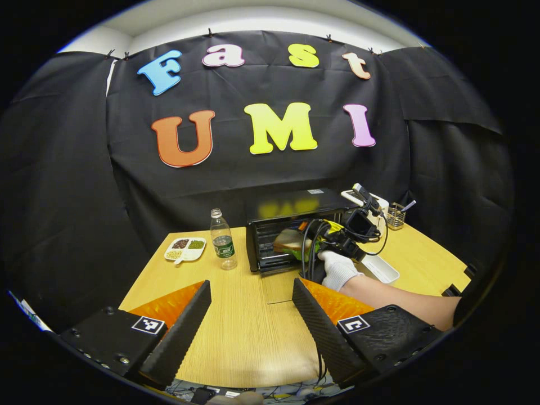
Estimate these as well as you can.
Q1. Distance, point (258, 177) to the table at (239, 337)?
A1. I get 0.718 m.

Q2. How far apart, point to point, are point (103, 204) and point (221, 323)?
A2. About 0.759 m, straight-line.

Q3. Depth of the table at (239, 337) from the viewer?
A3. Estimated at 0.271 m.

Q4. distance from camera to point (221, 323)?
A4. It's 0.310 m away.

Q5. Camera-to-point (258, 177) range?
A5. Estimated at 0.826 m.

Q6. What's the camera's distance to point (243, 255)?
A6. 0.584 m from the camera.

